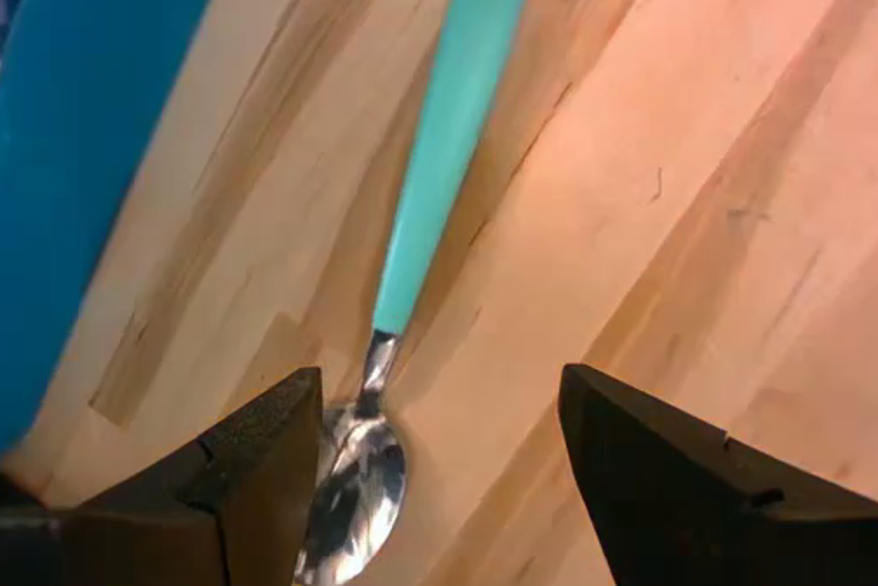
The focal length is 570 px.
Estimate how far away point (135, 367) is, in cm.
19.2
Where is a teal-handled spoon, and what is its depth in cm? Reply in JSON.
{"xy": [359, 494], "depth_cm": 17.2}
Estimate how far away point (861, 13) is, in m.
0.145
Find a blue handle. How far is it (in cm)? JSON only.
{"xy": [483, 11], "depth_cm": 14.8}
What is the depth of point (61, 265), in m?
0.170
